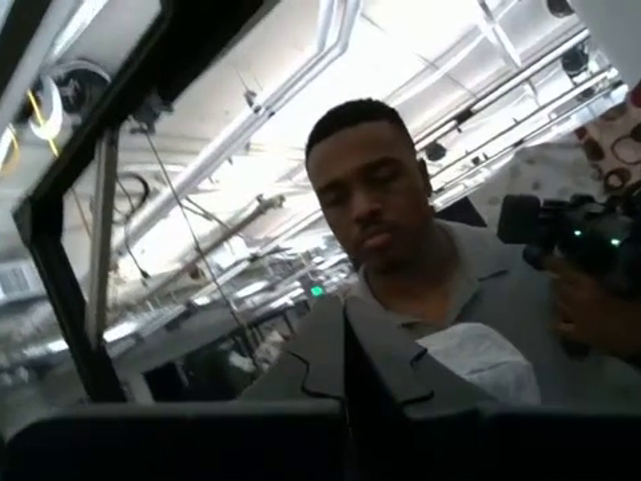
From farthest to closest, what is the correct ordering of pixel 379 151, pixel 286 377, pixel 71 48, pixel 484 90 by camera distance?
1. pixel 484 90
2. pixel 71 48
3. pixel 379 151
4. pixel 286 377

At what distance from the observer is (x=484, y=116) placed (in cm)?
393.1

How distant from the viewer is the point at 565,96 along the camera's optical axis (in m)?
3.80

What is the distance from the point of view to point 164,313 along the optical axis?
419.0 cm

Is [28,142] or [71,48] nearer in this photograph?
[71,48]

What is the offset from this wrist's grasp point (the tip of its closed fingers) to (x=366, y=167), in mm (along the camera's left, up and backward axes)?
(-42, 98, -359)

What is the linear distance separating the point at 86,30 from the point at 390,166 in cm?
205.0

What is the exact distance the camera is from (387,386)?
66mm

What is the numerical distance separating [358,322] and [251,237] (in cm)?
434.1

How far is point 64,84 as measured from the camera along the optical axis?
1967mm

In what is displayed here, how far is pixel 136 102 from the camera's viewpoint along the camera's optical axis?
476 mm

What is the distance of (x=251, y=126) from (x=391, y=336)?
10.853ft

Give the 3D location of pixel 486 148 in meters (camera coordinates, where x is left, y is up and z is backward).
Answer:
(-1.500, 0.826, -3.945)

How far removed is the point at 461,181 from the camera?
396.9 centimetres

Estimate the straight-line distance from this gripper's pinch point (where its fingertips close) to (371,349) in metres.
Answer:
0.03

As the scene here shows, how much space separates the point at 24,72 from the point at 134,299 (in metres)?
3.58

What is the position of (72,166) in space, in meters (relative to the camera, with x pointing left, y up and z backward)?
(0.322, 0.096, -0.551)

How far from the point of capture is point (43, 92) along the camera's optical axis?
6.342ft

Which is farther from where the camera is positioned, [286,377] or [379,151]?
[379,151]

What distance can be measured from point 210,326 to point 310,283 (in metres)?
1.07

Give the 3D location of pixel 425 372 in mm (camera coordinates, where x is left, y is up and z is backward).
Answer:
(-16, -21, -68)

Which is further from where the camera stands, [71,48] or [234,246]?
[234,246]

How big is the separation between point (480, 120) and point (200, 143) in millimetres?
2467

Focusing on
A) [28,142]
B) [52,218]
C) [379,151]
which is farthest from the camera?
[28,142]

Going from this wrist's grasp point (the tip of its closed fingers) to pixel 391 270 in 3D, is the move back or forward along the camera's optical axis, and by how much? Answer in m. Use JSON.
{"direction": "forward", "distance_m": 0.377}

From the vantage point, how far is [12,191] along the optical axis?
8.988ft

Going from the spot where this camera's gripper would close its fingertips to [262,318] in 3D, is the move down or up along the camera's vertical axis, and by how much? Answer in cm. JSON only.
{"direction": "down", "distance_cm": 75.0}
